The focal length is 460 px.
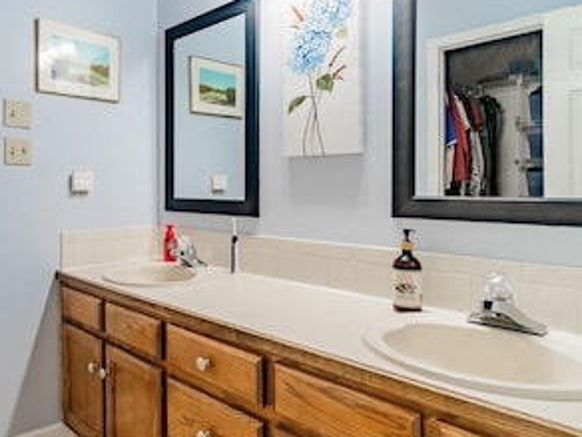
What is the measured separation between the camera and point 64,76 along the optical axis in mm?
1747

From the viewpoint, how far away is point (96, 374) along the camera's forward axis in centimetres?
163

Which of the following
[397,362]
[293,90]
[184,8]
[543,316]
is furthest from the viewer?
[184,8]

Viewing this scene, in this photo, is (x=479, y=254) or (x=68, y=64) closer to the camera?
(x=479, y=254)

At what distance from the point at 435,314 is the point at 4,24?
5.92 ft

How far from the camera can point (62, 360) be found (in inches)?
71.1

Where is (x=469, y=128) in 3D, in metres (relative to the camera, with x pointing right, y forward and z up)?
(0.45, 1.43, 0.25)

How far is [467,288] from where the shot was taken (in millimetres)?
1414

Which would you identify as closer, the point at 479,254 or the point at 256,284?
the point at 479,254

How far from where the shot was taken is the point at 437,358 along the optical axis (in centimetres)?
133

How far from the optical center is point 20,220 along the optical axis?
1.64 meters

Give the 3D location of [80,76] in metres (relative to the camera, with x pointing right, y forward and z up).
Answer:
(-0.93, 1.81, 0.62)

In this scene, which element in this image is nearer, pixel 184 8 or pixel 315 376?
pixel 315 376

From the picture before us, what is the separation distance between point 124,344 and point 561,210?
129 cm

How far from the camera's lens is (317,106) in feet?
5.36

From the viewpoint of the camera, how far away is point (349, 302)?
1512 mm

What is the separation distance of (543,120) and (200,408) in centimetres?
116

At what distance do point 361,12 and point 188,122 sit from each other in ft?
2.88

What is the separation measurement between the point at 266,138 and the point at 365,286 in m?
0.66

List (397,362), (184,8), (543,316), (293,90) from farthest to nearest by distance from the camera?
(184,8)
(293,90)
(543,316)
(397,362)

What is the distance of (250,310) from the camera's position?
1.35m

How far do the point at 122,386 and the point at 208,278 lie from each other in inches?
19.7

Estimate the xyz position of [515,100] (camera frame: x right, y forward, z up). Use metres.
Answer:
(0.54, 1.36, 0.31)
